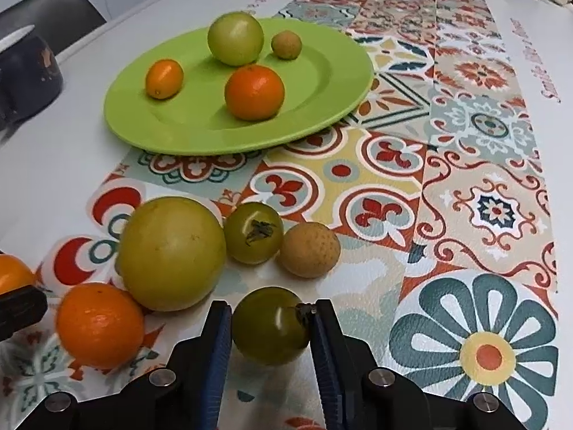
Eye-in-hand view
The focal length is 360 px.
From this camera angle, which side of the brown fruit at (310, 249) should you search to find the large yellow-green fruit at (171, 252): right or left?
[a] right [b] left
[b] left
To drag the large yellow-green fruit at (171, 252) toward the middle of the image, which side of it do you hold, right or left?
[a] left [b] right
[b] right
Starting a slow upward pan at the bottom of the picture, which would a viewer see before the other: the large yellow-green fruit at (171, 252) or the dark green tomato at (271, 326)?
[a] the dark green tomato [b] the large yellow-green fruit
[a] the dark green tomato
